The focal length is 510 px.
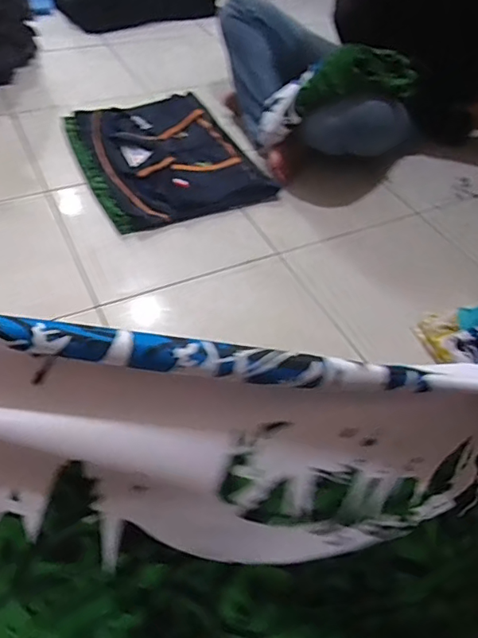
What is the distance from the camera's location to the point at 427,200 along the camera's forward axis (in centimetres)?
135.7

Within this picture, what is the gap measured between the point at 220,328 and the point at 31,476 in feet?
2.331

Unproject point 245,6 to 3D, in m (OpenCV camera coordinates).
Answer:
(0.016, -0.794, 1.290)

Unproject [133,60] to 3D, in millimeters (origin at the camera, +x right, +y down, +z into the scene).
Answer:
(-351, -859, 1685)

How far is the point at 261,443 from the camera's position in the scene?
0.340m

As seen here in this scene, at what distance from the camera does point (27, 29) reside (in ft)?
4.892

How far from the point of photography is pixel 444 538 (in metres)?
0.422

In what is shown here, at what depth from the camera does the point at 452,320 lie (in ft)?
3.013

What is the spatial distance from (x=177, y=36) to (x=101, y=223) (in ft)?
3.823

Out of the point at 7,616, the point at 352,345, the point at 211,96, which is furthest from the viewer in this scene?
the point at 211,96

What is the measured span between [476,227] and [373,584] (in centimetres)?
104.6

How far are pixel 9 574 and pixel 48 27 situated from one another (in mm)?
1921

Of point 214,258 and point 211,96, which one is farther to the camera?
point 211,96

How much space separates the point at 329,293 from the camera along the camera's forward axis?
3.469ft

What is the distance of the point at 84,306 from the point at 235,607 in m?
0.722

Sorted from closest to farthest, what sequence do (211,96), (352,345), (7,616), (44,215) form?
(7,616)
(352,345)
(44,215)
(211,96)

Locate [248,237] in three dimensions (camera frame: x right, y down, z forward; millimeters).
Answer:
(22, -184, 1150)

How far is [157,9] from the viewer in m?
1.844

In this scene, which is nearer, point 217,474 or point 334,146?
point 217,474

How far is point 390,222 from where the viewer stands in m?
1.193

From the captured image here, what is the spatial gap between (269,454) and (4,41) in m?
1.552

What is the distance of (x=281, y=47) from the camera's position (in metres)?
1.336

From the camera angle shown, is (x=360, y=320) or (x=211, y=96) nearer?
(x=360, y=320)
